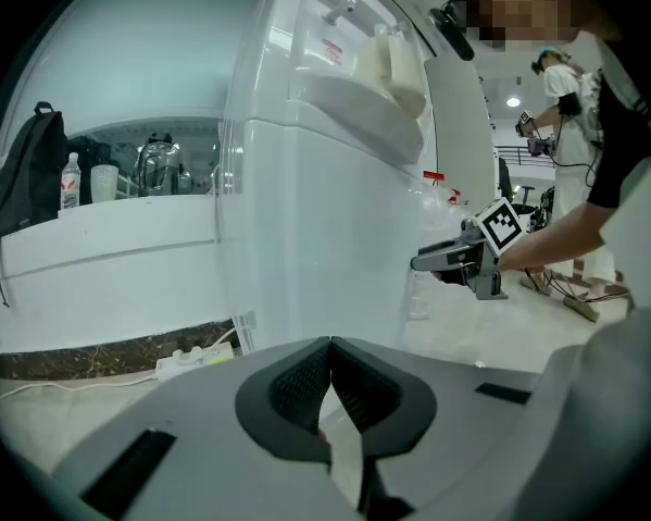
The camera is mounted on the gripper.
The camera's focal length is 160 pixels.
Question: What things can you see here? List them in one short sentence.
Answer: I can see a black backpack, a plastic bottle, a cup, a glossy white appliance, a power strip, two grippers and two people.

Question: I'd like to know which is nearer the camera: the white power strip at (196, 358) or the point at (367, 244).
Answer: The closer one is the point at (367, 244).

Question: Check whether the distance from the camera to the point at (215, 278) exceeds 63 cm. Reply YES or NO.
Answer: NO

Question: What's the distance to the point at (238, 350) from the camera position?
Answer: Roughly 35.2 cm from the viewpoint.

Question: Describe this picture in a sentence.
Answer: A gripper with dark fingers points toward a glossy white appliance beside a white ledge, while a person on the right holds another gripper with a black-and-white square marker and someone else stands in the background.

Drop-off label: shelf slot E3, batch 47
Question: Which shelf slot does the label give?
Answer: Slot E3

